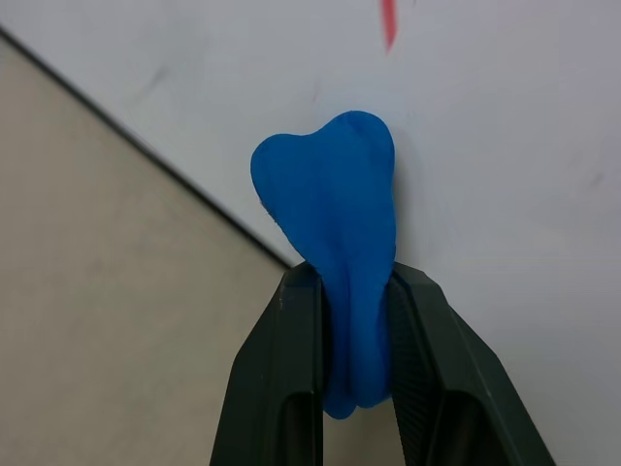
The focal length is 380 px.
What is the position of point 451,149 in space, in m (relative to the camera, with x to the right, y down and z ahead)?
(0.039, -0.022, 0.101)

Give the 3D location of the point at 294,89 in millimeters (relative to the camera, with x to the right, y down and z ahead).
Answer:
(-3, -42, 112)

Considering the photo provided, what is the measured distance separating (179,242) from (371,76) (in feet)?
0.291

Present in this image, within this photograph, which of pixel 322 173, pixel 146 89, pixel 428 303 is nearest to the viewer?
pixel 428 303

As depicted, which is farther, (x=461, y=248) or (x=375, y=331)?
(x=461, y=248)

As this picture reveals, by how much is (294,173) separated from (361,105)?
3.0cm

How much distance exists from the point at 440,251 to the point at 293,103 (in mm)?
61

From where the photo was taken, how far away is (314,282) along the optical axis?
8.0 centimetres

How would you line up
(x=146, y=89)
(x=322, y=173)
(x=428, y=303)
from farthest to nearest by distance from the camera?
(x=146, y=89), (x=322, y=173), (x=428, y=303)

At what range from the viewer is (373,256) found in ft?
0.287

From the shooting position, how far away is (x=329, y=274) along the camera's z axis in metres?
0.085

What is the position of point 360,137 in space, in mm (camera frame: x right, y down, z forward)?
(14, -24, 96)

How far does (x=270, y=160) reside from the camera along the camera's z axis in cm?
9.4

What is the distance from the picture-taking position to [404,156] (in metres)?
0.107

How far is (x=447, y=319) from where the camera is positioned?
0.070 metres

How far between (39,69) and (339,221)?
14.2 cm

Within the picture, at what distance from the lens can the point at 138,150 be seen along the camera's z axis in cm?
15.0

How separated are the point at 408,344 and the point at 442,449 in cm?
1.8

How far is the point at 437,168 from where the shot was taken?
10.4cm

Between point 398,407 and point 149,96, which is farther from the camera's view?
point 149,96

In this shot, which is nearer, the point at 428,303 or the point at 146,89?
the point at 428,303

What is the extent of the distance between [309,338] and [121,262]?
9.8cm

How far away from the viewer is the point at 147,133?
0.457ft
